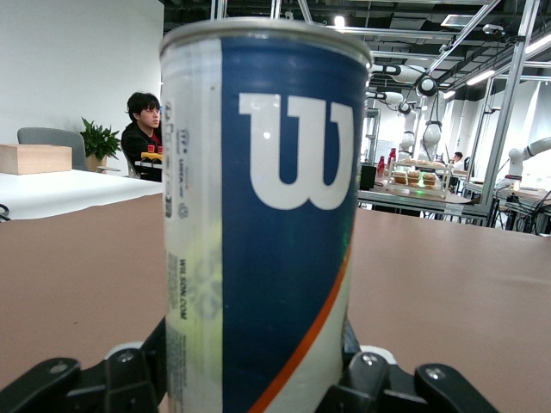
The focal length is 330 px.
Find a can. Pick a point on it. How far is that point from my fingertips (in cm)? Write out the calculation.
Where the fingertips would meet: pixel (257, 336), depth ~ 16.4 cm
Can: pixel (266, 224), depth ~ 8.3 cm
Forward = object depth - fingertip depth = 8.3 - 16.4 = -8.1 cm
Right of the fingertips ~ 0.7 cm
Down from the fingertips ~ -5.9 cm
Total distance = sqrt(forward**2 + right**2 + down**2) = sqrt((-8.1)**2 + 0.7**2 + (-5.9)**2) = 10.0 cm
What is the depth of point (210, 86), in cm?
7.9
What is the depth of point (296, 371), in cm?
9.2
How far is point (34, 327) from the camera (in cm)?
29.7
